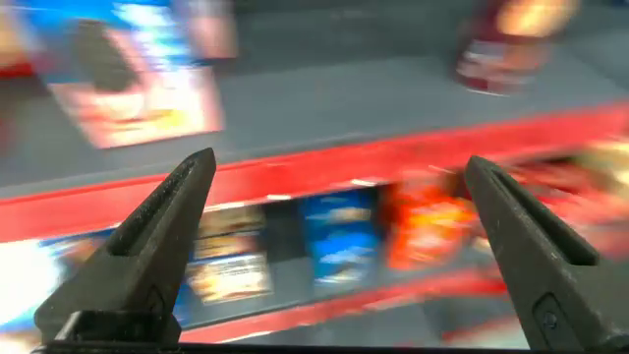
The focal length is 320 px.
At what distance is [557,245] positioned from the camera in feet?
0.27

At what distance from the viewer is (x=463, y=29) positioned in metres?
0.42

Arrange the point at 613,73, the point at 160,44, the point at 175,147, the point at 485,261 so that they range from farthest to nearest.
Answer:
1. the point at 485,261
2. the point at 613,73
3. the point at 175,147
4. the point at 160,44

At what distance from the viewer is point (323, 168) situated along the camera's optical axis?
283mm

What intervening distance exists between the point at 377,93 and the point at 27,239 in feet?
1.10

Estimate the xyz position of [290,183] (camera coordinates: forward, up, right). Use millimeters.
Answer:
(283, -3, -20)

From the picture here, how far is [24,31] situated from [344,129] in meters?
0.23

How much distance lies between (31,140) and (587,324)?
1.223ft

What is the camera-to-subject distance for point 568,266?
0.247 feet

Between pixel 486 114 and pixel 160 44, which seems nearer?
pixel 160 44

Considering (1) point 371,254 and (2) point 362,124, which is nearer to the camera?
(2) point 362,124

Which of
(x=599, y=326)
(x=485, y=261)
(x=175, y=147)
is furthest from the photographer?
(x=485, y=261)

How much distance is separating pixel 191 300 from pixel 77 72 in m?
0.48

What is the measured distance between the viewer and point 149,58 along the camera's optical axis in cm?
22.6

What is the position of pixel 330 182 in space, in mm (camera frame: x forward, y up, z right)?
(292, -2, 15)

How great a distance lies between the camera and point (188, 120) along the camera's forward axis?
27.0 centimetres

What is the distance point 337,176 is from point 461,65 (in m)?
0.18

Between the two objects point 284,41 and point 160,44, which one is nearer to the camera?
point 160,44

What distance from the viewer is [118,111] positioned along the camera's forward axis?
0.25 m

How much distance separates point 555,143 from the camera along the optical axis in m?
0.33

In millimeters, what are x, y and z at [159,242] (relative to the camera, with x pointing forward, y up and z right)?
(82, -16, -39)

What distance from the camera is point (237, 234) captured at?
1.709ft

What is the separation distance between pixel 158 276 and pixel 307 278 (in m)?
0.57
